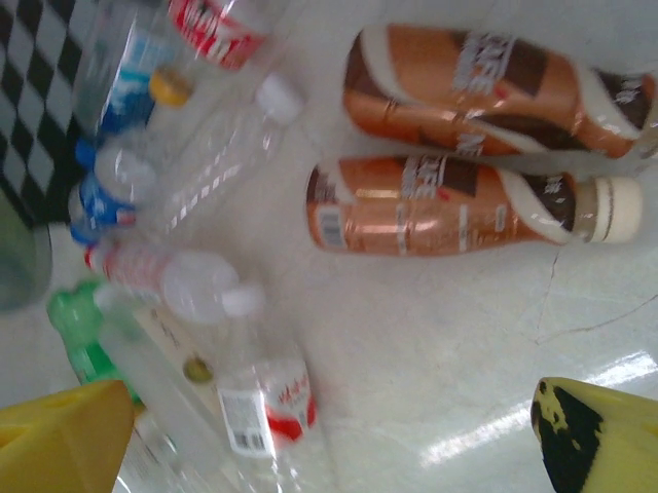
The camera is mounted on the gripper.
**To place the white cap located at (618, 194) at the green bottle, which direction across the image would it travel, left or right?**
left

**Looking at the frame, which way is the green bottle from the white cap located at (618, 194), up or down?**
down

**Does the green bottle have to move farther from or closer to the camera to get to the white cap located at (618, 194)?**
closer

